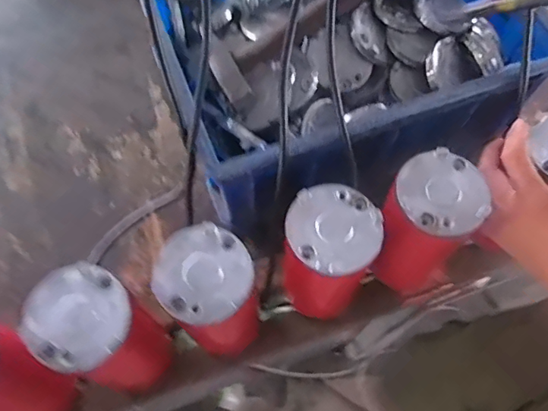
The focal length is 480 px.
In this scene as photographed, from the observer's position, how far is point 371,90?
1.814 ft

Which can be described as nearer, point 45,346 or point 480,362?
point 45,346

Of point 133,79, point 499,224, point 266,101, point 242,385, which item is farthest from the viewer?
point 242,385

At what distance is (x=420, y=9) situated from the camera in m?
0.541

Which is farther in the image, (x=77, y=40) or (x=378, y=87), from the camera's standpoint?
(x=77, y=40)

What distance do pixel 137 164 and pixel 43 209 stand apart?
122 mm

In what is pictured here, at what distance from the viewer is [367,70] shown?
549 millimetres

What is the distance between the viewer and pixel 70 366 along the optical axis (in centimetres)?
34.4

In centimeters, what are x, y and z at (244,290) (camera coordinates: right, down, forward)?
(-2.2, 6.4, 36.7)

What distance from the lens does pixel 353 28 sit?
544 millimetres

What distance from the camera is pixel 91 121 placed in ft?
2.075

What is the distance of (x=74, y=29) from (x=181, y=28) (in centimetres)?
24.3

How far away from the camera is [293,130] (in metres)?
0.533

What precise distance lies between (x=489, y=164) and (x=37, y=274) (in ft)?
1.627

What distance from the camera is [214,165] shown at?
0.437 meters

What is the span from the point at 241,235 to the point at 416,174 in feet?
0.752

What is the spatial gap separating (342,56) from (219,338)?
0.335 m

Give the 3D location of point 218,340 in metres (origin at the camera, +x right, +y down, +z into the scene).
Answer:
(-0.055, 0.136, 0.482)

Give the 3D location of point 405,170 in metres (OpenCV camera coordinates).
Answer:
(0.110, -0.029, 0.403)

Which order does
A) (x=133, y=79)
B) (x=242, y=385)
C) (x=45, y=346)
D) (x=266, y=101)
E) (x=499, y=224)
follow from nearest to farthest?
(x=45, y=346) → (x=499, y=224) → (x=266, y=101) → (x=133, y=79) → (x=242, y=385)

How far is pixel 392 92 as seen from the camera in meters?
0.534

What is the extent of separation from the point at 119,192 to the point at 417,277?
14.33 inches

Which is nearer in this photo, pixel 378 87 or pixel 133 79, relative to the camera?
pixel 378 87
